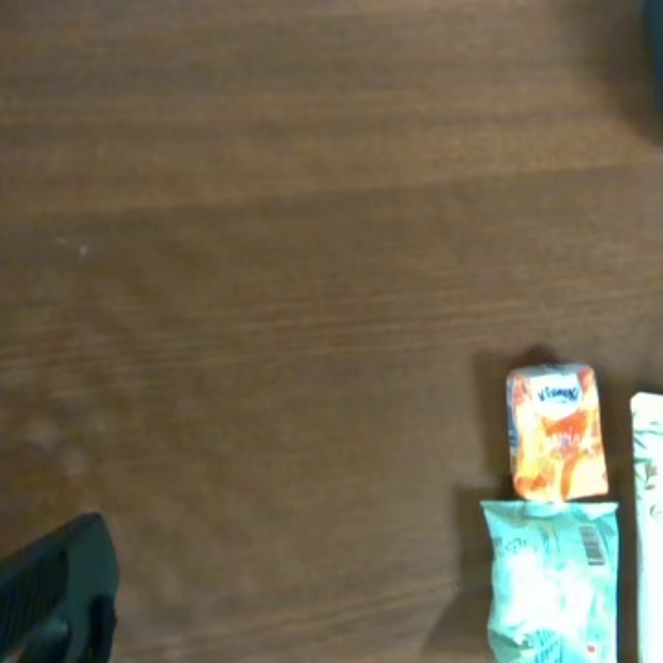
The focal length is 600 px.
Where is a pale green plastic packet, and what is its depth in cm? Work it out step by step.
Pixel: (553, 577)
Opposite edges: (492, 581), (616, 581)
Size in the image = 616 - 492 = 124 px
Physical size: about 7.1 cm
Depth = focal length * physical size / size in the image = 600 * 7.1 / 124 = 34.4 cm
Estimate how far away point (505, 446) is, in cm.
37.4
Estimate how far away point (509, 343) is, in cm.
38.2
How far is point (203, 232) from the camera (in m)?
0.36
